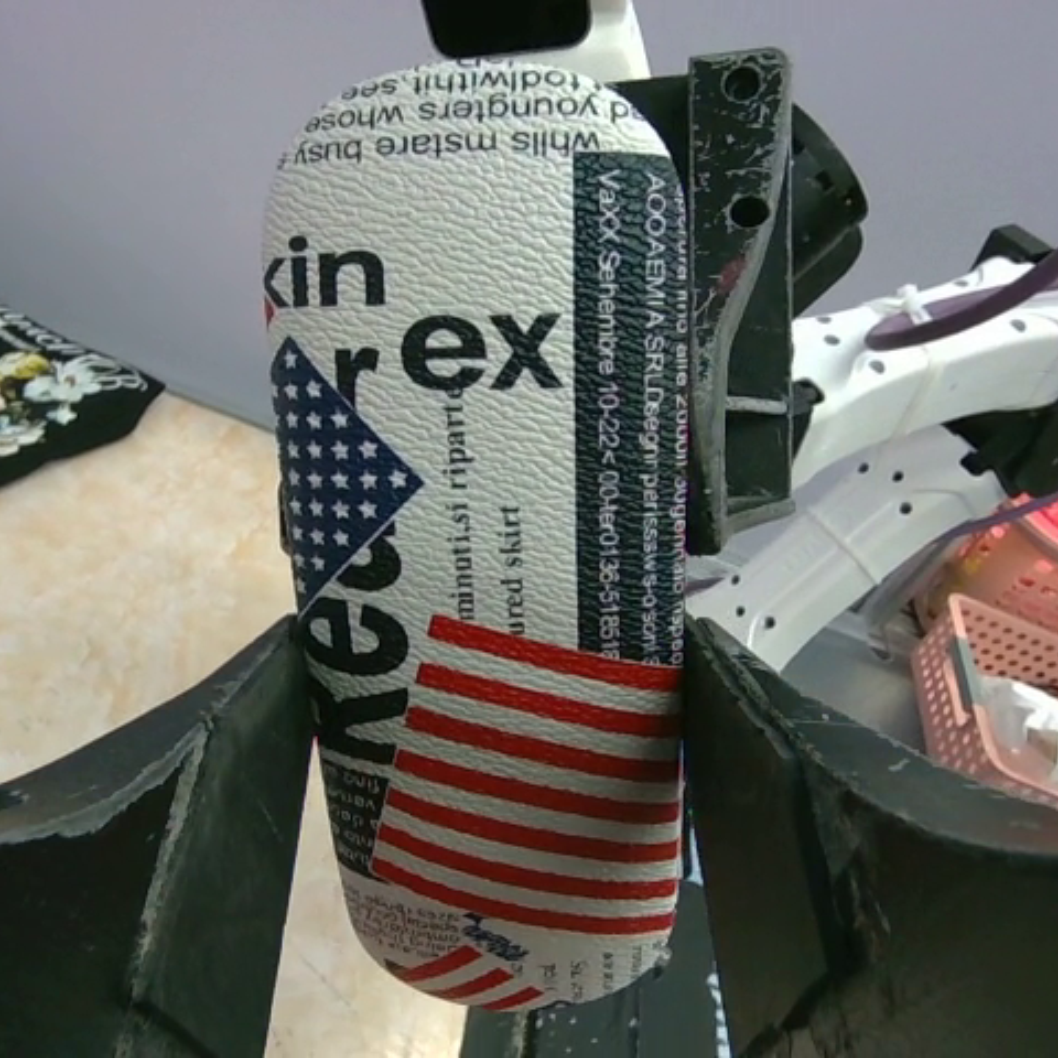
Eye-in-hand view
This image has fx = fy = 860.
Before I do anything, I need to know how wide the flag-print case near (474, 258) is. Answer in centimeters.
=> 5.9 centimeters.
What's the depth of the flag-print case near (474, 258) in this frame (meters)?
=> 0.117 meters.
